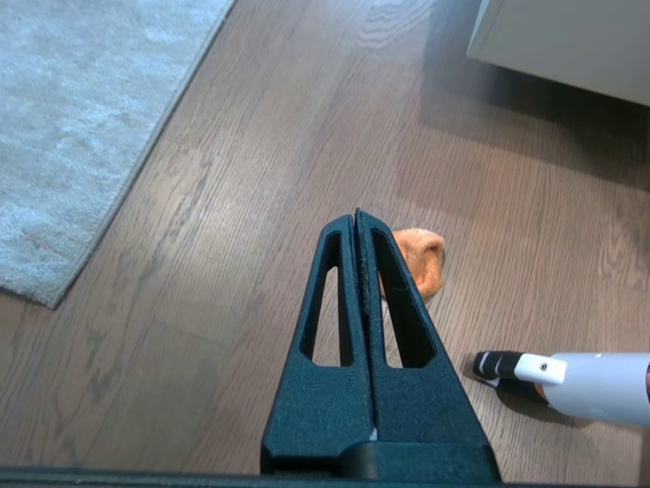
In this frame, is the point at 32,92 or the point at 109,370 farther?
the point at 32,92

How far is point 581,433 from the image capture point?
623 millimetres

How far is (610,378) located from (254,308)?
46.7 centimetres

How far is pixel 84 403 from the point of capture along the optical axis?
2.027 feet

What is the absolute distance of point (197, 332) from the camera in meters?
0.657

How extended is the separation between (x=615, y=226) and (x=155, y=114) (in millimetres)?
835

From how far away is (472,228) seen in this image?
0.731 m

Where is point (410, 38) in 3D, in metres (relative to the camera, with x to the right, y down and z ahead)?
(0.171, -0.410, 0.873)

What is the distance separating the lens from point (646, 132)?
0.817 meters

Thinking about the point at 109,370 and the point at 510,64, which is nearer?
the point at 109,370

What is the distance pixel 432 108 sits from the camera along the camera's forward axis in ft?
2.678

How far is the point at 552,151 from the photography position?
0.793 metres

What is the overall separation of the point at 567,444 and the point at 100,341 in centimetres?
69.8

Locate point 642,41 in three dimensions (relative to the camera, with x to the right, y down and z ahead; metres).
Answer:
(0.441, -0.282, 0.605)

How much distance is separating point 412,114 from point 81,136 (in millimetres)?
599

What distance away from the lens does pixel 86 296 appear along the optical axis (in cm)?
67.3

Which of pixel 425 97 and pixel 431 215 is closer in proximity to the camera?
pixel 431 215

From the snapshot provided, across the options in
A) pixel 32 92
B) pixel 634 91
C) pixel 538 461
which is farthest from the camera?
pixel 32 92

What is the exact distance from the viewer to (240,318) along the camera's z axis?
2.182 ft

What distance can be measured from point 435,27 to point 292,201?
0.488 m

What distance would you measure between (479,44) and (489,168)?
0.676 feet

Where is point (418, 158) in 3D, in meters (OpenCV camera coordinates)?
(0.164, -0.150, 0.775)

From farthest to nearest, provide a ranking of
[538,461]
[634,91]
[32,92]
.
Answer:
[32,92]
[634,91]
[538,461]
